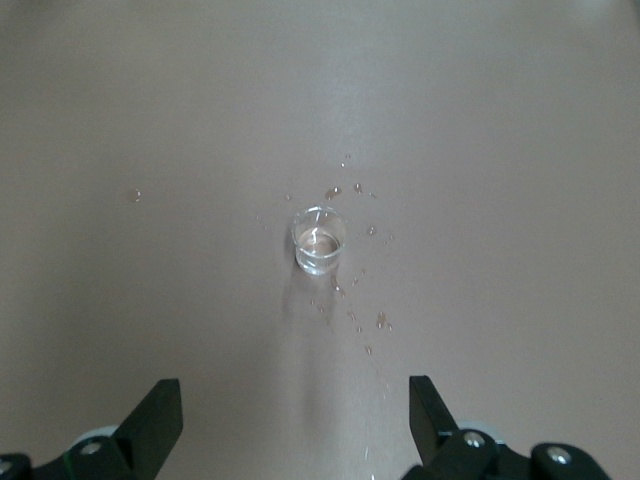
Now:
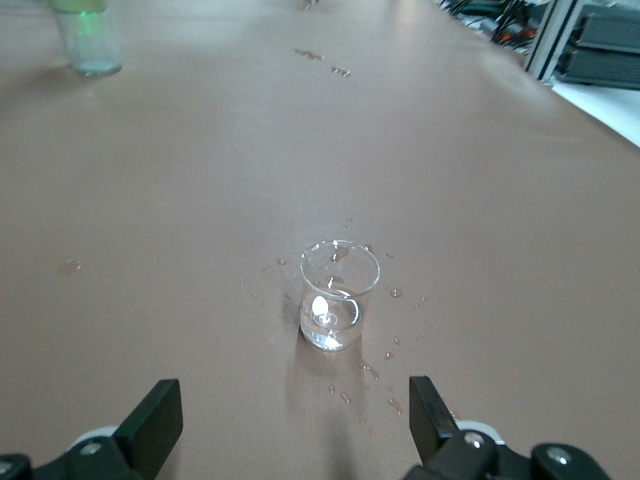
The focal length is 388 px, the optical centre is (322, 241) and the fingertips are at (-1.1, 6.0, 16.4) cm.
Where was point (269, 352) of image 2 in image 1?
[272, 275]
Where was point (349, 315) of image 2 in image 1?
[331, 249]
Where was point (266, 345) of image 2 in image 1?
[270, 269]
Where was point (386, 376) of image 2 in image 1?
[350, 295]
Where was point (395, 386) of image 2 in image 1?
[355, 304]
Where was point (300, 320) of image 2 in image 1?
[295, 253]
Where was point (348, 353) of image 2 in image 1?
[327, 277]
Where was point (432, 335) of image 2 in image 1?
[390, 268]
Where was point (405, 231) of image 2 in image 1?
[392, 171]
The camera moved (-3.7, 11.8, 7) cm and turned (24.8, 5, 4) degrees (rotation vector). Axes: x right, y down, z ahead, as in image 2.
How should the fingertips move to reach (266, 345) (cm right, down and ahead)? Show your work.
Same point in image 1: (270, 269)
Lens distortion: small
Corrected for the turn = (270, 269) rotated by (-24.8, -5, -4) degrees = (233, 463)
Disparity in y = 463 − 345 = 118 px
Pixels from centre = 463 − 241 = 222 px
Depth = (focal length × move down − pixels from centre × move ahead) / disparity = (388 × 11.8 − 222 × 7) / 118 = (4578.4 − 1554) / 118 = 3024.4 / 118 = 25.6 cm
Right of the camera = (x − centre x) × depth / focal length = (266 − 322) × 25.6 / 388 = -3.7 cm
Down from the camera = (y − centre y) × depth / focal length = (345 − 241) × 25.6 / 388 = 6.9 cm
Offset = (right, down, depth) − fingertips = (-3.7, 6.9, 25.6) − (-1.1, 6.0, 16.4) = (-2.6, 0.9, 9.2) cm
Between the fingers? no
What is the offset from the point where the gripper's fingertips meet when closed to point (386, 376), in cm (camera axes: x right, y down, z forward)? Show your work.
Same point in image 1: (350, 295)
Lens distortion: small
Corrected for the turn = (350, 295) rotated by (-24.8, -5, -4) degrees = (328, 488)
Disparity in y = 488 − 376 = 112 px
Pixels from centre = 488 − 241 = 247 px
Depth = (focal length × move down − pixels from centre × move ahead) / disparity = (388 × 11.8 − 247 × 7) / 112 = (4578.4 − 1729) / 112 = 2849.4 / 112 = 25.4 cm
Right of the camera = (x − centre x) × depth / focal length = (386 − 322) × 25.4 / 388 = 4.2 cm
Down from the camera = (y − centre y) × depth / focal length = (376 − 241) × 25.4 / 388 = 8.8 cm
Offset = (right, down, depth) − fingertips = (4.2, 8.8, 25.4) − (-1.1, 6.0, 16.4) = (5.3, 2.8, 9.0) cm
Between the fingers? no
